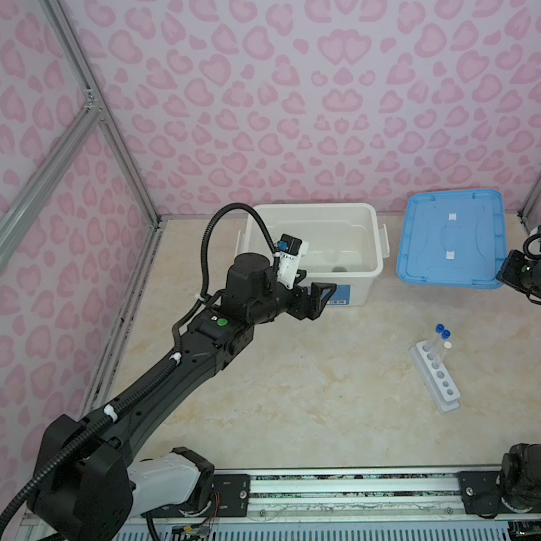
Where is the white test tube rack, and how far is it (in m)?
(447, 396), 0.827 m
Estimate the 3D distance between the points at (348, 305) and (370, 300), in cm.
6.4
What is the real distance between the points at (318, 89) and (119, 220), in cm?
64.9
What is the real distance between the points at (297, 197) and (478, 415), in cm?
75.7
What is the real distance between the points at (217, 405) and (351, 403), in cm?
29.6
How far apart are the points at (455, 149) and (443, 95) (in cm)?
17.5
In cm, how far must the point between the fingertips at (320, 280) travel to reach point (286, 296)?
11.6
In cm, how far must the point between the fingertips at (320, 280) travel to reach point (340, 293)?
17.3
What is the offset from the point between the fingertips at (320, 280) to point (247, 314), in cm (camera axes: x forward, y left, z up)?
-17.8, 11.4, -3.9
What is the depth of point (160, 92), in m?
0.958
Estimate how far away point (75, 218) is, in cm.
89.9
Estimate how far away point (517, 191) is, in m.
1.205
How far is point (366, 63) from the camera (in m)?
0.910
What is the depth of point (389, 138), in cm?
106.3
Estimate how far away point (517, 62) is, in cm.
91.1
